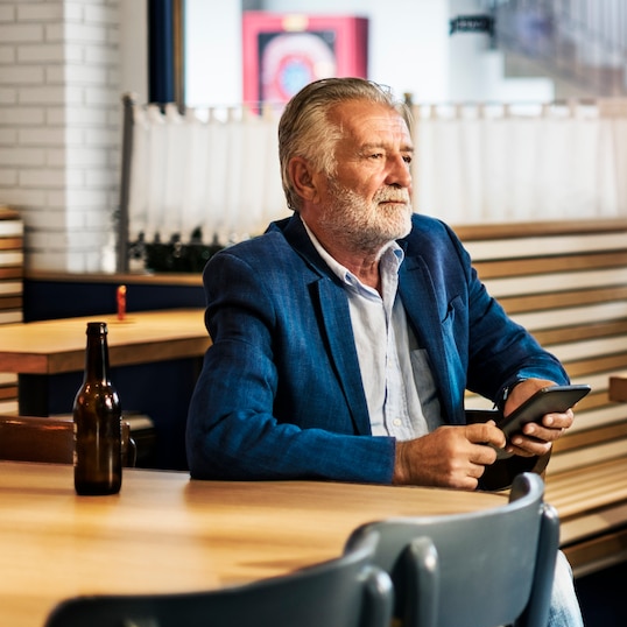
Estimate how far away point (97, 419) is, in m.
2.047
